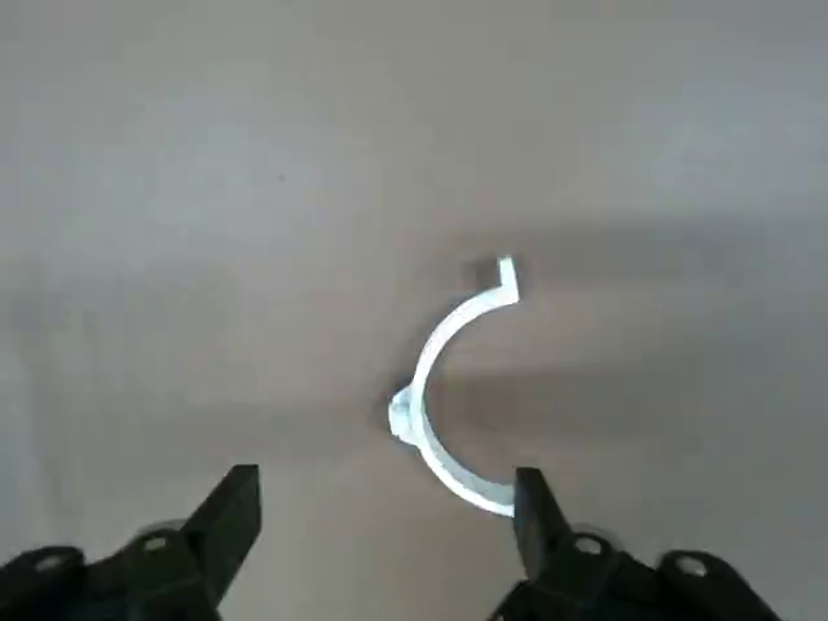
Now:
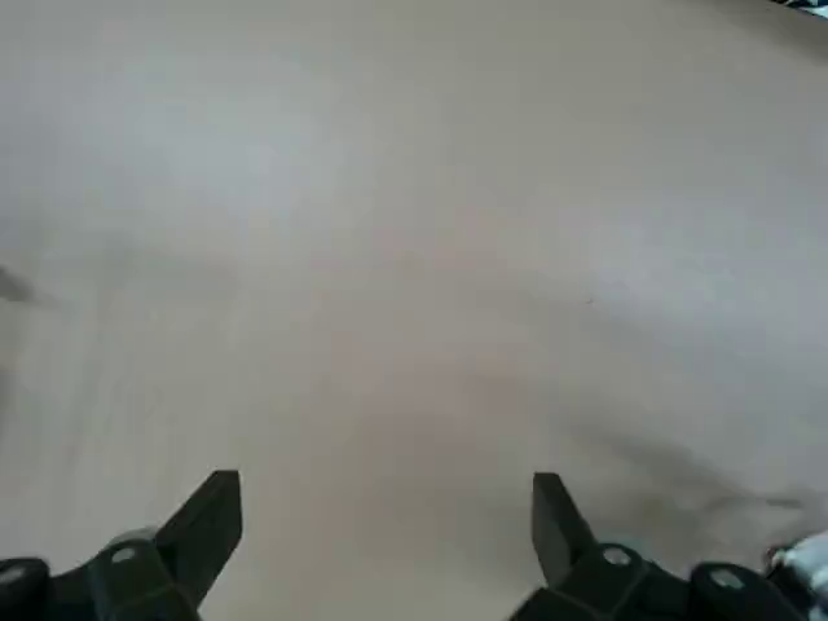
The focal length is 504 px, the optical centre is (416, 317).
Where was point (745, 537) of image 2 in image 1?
out of view
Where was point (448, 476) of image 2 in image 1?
[726, 469]
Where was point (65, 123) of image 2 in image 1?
out of view
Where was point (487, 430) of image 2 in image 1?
[781, 348]
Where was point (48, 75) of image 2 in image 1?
out of view
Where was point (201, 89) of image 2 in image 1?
out of view
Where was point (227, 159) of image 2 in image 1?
out of view
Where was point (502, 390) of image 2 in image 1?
[789, 252]
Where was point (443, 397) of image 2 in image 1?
[666, 313]
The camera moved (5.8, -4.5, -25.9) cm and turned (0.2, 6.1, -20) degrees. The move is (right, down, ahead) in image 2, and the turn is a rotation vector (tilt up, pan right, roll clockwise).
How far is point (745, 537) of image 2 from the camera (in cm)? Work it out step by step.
In image 1: out of view, so can't triangulate
Estimated depth ≈ 52.2 cm
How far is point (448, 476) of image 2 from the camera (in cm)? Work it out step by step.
In image 1: (726, 469)
Lens distortion: small
Corrected for the turn = (726, 469) rotated by (-0.2, -6.1, 20) degrees = (592, 546)
Shift in x = 592 - 448 = 144 px
Pixels from centre = 592 - 416 = 176 px
Depth = (focal length × move right - pixels from centre × move ahead) / shift = (504 × 5.8 - 176 × (-25.9)) / 144 = (2923.2 - (-4558.4)) / 144 = 7481.6 / 144 = 52.0 cm
